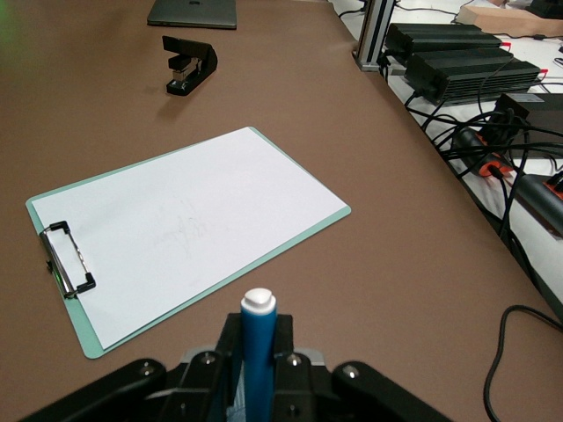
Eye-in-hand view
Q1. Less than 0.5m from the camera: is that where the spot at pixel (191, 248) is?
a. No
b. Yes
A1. b

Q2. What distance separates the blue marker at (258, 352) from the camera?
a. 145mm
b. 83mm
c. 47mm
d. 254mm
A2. a

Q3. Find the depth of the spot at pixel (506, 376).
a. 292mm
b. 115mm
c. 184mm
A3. a

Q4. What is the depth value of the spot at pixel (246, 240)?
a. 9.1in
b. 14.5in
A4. b

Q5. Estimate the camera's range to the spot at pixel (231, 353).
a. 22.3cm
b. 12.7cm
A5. b

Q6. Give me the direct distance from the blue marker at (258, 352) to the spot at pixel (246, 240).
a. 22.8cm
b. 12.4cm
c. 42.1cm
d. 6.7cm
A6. a

